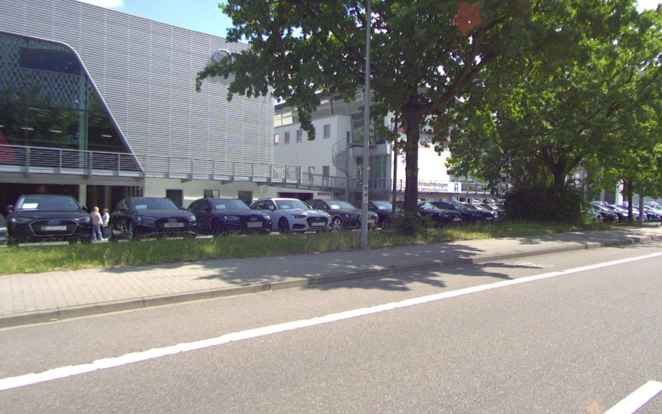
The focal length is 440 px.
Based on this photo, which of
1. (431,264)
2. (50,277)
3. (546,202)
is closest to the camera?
(50,277)

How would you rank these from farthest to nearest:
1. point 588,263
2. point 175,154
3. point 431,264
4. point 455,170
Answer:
point 175,154 → point 455,170 → point 588,263 → point 431,264

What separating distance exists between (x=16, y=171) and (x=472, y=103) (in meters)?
21.6

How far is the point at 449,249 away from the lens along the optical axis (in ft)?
39.0

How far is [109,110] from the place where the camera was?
25.7 meters

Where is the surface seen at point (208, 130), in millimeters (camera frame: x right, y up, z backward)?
(-8163, 4904, -29371)

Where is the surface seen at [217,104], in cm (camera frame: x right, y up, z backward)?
(-764, 661, -2967)

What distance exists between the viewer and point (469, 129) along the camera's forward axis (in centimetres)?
1653

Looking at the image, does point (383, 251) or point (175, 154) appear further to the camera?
point (175, 154)

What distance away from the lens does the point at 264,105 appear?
31.8 m

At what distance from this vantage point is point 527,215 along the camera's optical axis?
24.3m

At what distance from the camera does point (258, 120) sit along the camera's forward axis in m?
31.5

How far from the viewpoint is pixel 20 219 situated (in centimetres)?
1071

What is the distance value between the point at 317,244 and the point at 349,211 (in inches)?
223

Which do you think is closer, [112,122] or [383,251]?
[383,251]

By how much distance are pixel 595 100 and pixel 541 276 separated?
17.3m

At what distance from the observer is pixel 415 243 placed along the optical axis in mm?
13047

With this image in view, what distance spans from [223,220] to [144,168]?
623 inches

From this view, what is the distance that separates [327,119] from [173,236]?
33.5 m

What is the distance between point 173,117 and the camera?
91.8ft

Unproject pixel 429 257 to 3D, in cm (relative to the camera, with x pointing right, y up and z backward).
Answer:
(235, -116, -1052)

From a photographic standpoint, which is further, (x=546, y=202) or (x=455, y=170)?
(x=455, y=170)

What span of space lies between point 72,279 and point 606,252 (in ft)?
45.2
